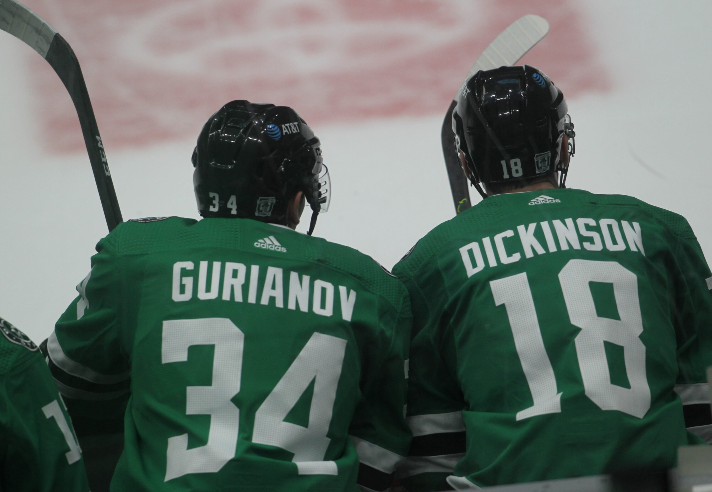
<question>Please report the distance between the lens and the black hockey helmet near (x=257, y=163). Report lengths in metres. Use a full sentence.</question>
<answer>The distance from the camera to the black hockey helmet near (x=257, y=163) is 2.53 meters.</answer>
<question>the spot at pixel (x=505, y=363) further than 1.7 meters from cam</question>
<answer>Yes</answer>
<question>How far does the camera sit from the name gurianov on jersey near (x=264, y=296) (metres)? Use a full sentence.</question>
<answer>The name gurianov on jersey near (x=264, y=296) lies at roughly 2.26 meters from the camera.</answer>
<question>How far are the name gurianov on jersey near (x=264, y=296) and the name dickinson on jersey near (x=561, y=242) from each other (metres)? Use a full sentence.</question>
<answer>The 3D distance between the name gurianov on jersey near (x=264, y=296) and the name dickinson on jersey near (x=561, y=242) comes to 0.61 meters.</answer>
